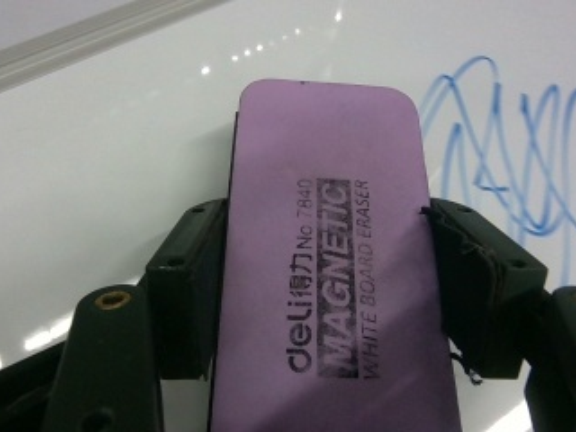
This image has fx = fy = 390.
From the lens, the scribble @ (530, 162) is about 14 centimetres away.
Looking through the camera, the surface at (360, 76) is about 15 centimetres away.
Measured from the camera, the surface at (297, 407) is 7 centimetres away.
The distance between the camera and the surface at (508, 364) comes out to 7 centimetres.
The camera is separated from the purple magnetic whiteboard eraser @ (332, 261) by 8 centimetres.
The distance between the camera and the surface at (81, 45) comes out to 15 centimetres.
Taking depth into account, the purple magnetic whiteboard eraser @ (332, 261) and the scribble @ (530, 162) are 10 centimetres apart.
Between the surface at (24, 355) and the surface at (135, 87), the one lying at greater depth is the surface at (135, 87).
